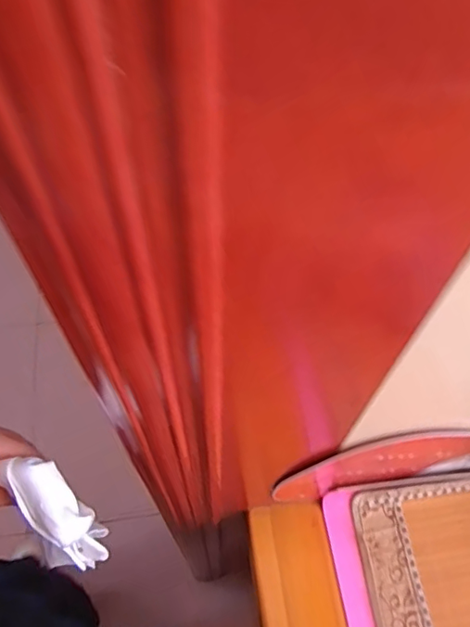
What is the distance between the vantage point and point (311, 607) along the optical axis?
571 mm

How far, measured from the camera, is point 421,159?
6.18 inches

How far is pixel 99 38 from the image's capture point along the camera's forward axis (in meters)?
0.112

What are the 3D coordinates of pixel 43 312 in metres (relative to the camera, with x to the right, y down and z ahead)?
(-0.602, -0.003, 1.697)

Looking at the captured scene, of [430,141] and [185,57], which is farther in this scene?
[430,141]

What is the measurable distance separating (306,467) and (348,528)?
18.6 centimetres

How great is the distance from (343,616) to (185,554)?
837mm

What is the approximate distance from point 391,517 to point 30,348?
1392 millimetres

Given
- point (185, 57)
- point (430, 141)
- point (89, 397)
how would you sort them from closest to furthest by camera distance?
point (185, 57) → point (430, 141) → point (89, 397)

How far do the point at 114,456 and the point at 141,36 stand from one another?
146.2cm

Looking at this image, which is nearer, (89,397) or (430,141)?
(430,141)

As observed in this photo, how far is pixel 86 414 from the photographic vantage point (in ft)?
5.244

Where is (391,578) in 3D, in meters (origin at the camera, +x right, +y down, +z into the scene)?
(0.174, 0.293, 0.575)

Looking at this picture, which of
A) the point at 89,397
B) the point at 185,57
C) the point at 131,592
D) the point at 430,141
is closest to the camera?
the point at 185,57

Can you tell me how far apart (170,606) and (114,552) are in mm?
190

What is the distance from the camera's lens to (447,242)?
0.654 ft

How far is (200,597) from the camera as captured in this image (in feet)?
4.175

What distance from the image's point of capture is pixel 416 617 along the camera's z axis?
0.556 meters

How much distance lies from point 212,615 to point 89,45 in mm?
1370

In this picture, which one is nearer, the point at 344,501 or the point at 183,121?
the point at 183,121

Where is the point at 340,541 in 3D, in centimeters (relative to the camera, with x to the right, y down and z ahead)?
(12.0, 25.9, 59.4)

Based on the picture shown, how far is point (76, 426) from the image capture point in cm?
158.6

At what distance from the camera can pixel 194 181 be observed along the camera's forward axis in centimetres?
14.5
